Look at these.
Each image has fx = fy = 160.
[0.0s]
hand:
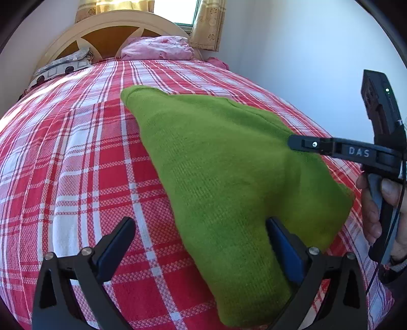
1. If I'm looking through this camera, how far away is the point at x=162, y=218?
13.2 cm
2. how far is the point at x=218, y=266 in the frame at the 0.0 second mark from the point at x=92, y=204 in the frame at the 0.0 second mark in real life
12.4 cm
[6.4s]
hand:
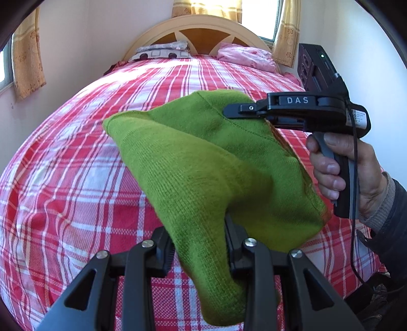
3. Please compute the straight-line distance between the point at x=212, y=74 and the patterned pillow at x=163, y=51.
88.0 cm
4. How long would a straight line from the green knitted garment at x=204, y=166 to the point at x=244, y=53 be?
155.4 cm
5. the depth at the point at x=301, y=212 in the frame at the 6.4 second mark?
13.5 cm
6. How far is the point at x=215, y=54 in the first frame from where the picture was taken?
143.2 cm
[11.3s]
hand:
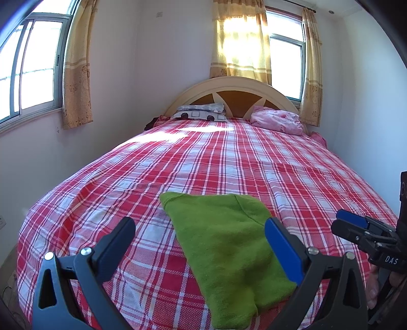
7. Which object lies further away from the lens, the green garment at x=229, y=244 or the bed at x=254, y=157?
The bed
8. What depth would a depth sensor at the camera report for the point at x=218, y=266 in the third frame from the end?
7.6 cm
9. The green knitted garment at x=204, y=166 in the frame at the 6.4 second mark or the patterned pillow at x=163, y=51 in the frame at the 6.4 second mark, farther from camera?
The patterned pillow
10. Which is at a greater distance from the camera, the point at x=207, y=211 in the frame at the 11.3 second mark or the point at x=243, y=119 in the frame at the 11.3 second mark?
The point at x=243, y=119 in the frame at the 11.3 second mark
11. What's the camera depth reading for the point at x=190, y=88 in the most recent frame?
175.3 cm
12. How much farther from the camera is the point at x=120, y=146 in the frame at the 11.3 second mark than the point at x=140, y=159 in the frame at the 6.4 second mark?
71.3 cm
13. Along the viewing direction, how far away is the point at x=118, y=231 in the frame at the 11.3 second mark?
8.4 cm
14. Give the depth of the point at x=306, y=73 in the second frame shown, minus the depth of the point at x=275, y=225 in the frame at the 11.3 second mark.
3.4 cm
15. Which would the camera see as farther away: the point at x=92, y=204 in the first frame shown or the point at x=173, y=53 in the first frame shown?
The point at x=173, y=53 in the first frame shown
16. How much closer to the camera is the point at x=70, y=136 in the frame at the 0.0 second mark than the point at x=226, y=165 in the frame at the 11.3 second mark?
41.2 cm
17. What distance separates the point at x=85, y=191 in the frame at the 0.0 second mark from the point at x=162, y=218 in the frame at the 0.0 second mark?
8.7 cm
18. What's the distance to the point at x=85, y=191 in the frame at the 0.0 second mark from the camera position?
12.9 cm
